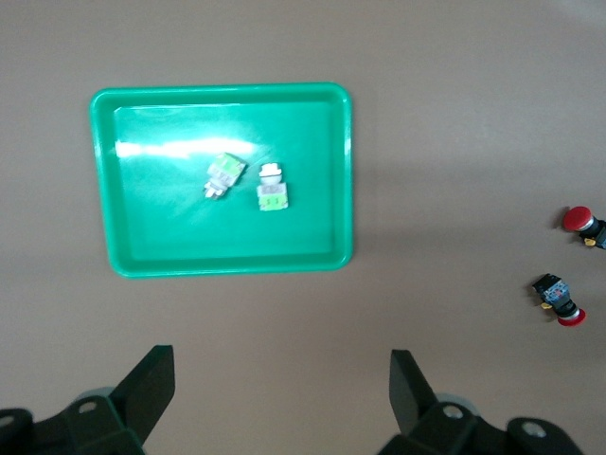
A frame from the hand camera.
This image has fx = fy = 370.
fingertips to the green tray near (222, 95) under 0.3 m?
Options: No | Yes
No
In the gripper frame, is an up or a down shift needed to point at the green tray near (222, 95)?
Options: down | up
up
